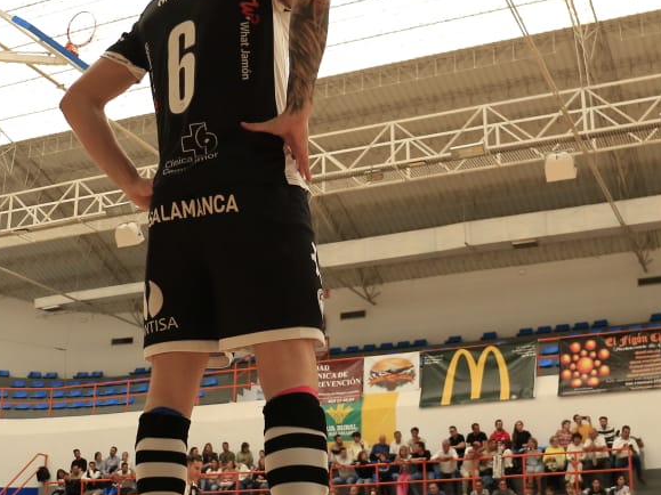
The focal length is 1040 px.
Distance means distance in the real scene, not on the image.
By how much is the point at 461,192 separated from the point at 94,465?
28.0ft

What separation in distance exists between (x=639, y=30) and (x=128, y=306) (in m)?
13.7

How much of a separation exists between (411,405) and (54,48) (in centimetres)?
858

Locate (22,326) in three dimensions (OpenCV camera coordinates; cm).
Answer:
(-744, 193, 2510)

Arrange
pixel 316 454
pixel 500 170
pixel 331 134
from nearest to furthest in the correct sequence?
pixel 316 454 < pixel 331 134 < pixel 500 170

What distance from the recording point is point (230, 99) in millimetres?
2529

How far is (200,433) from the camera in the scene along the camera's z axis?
63.2 feet

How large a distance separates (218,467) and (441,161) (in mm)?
6361

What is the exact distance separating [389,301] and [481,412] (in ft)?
17.8

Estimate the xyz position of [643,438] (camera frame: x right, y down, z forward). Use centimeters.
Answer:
(499, 305, 1626)

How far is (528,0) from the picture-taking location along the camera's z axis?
15490 mm

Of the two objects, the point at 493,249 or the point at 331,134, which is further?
the point at 493,249

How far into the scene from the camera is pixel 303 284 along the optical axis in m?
2.37

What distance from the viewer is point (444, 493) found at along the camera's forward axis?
15.7 meters

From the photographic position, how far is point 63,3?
52.4 ft

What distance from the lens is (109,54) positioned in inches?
117

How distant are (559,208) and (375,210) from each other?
364 cm

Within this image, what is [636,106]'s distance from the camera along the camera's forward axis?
17345 millimetres

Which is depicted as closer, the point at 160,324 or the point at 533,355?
the point at 160,324

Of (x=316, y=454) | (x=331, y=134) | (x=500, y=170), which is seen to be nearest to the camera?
(x=316, y=454)

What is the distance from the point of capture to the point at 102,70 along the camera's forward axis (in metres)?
2.94

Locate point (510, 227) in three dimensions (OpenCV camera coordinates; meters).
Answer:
(3.25, -0.35, 18.61)
